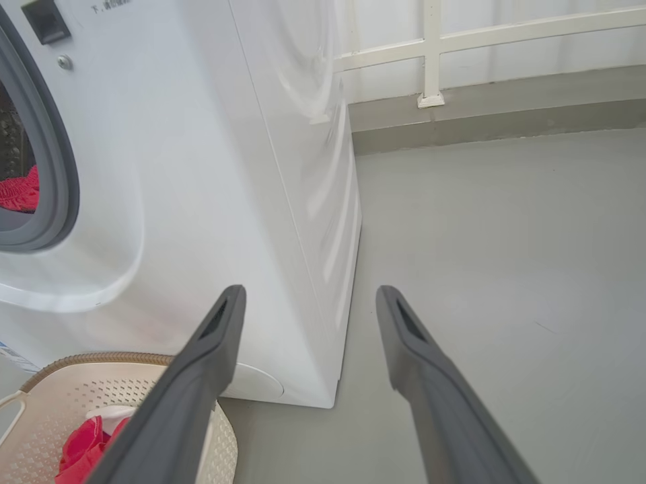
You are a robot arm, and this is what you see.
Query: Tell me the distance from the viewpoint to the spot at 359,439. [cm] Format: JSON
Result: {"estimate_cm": 39}
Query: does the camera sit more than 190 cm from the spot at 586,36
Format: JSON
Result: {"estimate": false}
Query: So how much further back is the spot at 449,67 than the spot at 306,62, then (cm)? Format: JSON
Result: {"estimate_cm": 66}
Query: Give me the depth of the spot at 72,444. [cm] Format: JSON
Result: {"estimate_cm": 39}
